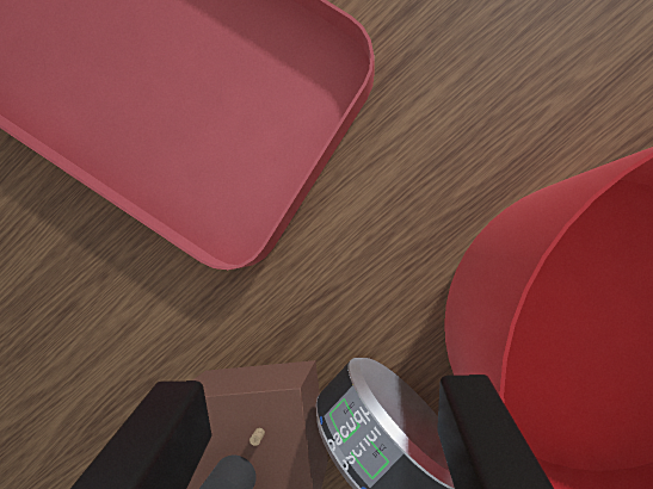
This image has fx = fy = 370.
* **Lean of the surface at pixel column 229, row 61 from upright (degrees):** 90
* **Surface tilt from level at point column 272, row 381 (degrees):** 90
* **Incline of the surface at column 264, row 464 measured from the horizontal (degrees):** 0
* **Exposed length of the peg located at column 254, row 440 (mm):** 8
